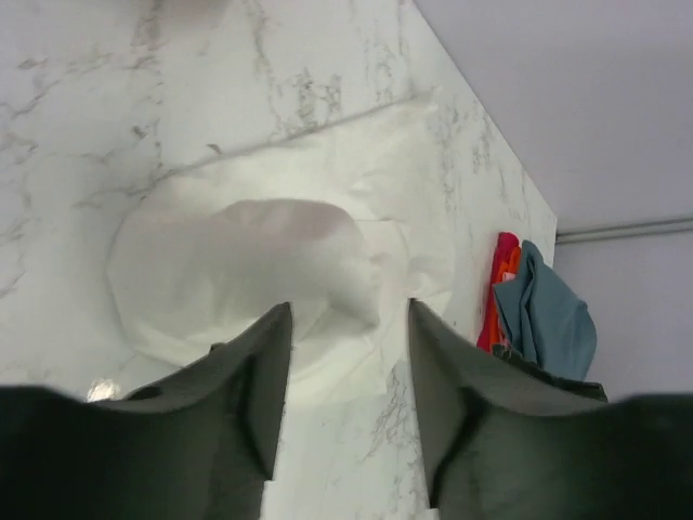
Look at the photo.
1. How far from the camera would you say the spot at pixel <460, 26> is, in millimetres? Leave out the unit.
622
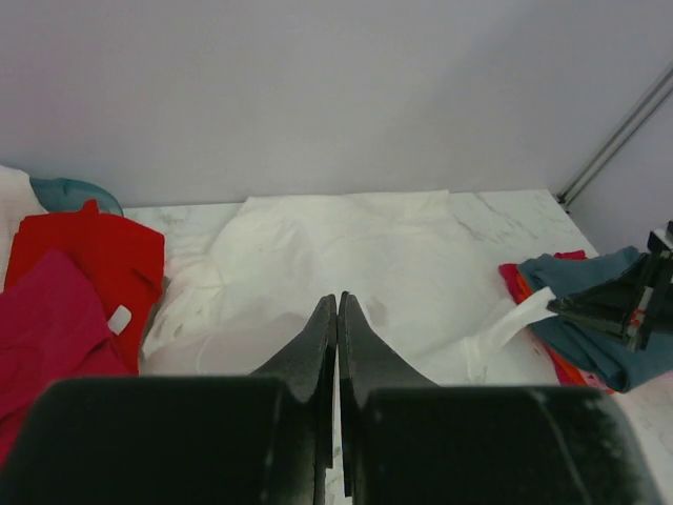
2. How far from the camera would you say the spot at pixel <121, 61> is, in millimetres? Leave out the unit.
454
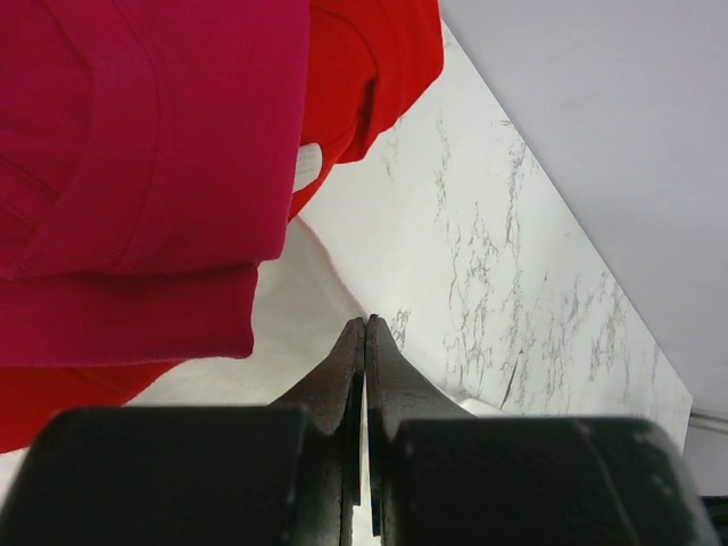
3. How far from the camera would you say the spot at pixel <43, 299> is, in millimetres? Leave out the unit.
102
